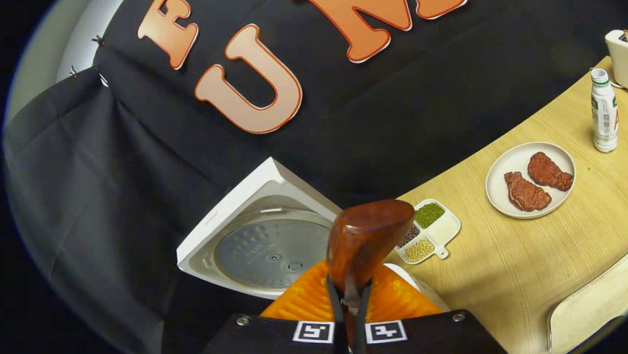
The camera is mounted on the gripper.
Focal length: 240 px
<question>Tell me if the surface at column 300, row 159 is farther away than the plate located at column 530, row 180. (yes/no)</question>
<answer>yes</answer>
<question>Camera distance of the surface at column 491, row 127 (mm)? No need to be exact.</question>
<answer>542</answer>
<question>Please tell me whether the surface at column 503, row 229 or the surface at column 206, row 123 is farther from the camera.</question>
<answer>surface at column 206, row 123</answer>
